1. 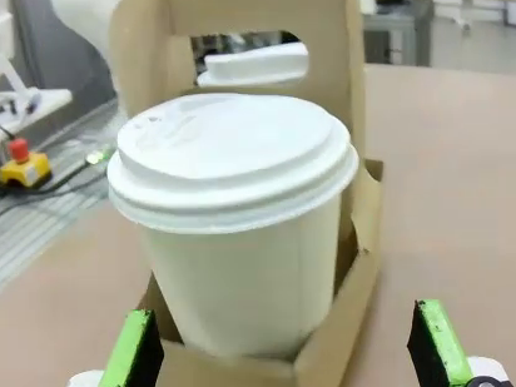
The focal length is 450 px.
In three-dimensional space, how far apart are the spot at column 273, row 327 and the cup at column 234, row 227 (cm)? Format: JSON {"value_cm": 5.5}
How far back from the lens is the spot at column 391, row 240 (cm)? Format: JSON {"value_cm": 36.2}
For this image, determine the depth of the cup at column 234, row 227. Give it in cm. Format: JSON {"value_cm": 13.2}
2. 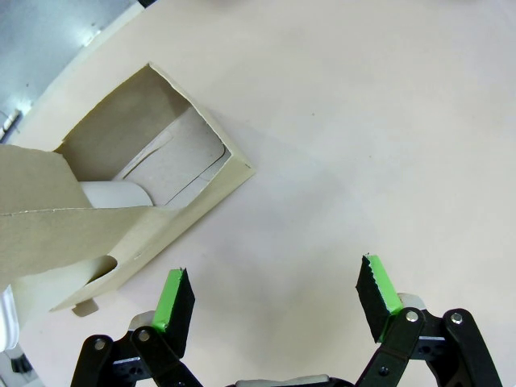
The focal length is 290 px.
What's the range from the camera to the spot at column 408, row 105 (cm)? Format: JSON {"value_cm": 22.5}
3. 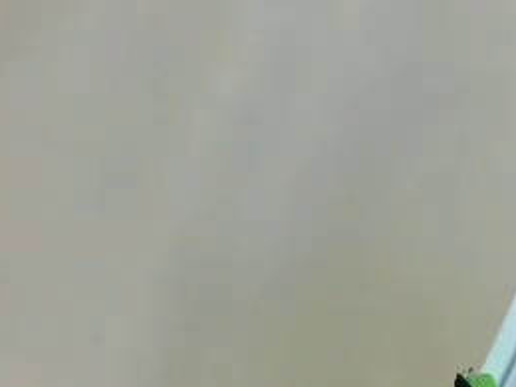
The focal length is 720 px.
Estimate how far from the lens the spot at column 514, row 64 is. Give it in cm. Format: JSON {"value_cm": 38.4}
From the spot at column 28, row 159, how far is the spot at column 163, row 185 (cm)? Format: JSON {"value_cm": 8.1}
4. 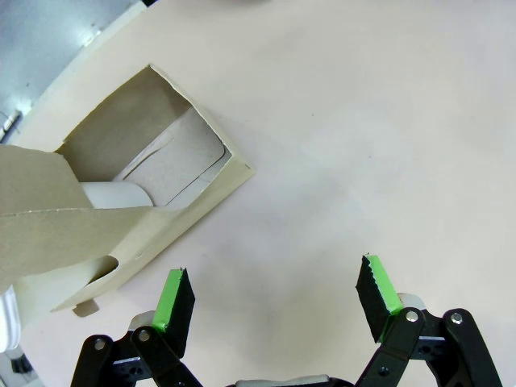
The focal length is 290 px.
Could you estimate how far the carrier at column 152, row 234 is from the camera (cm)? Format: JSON {"value_cm": 18.7}
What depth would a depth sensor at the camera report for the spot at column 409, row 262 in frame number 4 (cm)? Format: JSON {"value_cm": 21.9}
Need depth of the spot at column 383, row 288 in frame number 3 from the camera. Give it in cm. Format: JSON {"value_cm": 39.6}
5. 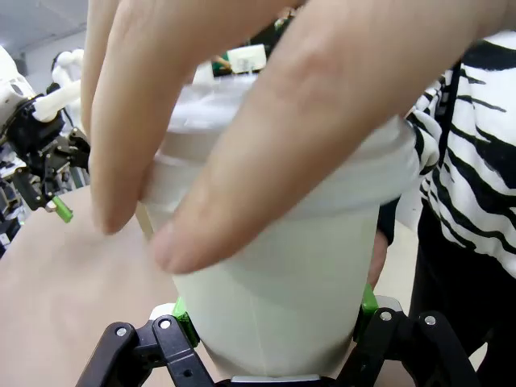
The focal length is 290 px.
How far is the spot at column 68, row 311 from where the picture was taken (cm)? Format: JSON {"value_cm": 31.0}
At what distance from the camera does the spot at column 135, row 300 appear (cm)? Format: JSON {"value_cm": 32.2}
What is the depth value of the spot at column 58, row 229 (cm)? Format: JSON {"value_cm": 52.2}
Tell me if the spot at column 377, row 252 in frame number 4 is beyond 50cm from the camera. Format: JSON {"value": false}
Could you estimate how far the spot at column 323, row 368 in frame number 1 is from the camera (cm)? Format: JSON {"value_cm": 19.5}
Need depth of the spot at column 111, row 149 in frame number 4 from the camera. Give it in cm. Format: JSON {"value_cm": 21.5}
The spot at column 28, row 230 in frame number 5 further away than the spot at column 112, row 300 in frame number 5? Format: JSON {"value": true}
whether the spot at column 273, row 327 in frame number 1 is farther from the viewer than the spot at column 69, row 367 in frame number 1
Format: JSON {"value": false}
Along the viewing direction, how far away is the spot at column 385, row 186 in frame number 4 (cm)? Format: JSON {"value_cm": 22.5}
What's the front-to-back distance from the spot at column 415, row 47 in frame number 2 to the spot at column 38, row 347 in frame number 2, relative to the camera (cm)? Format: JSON {"value_cm": 4.3}
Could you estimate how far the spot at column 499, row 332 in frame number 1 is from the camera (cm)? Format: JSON {"value_cm": 26.2}
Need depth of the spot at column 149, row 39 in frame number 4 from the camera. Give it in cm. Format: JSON {"value_cm": 26.4}
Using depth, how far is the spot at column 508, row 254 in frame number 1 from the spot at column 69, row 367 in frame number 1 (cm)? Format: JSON {"value_cm": 34.2}
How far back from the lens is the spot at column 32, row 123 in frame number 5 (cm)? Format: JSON {"value_cm": 29.4}
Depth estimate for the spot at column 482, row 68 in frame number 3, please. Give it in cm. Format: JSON {"value_cm": 38.5}
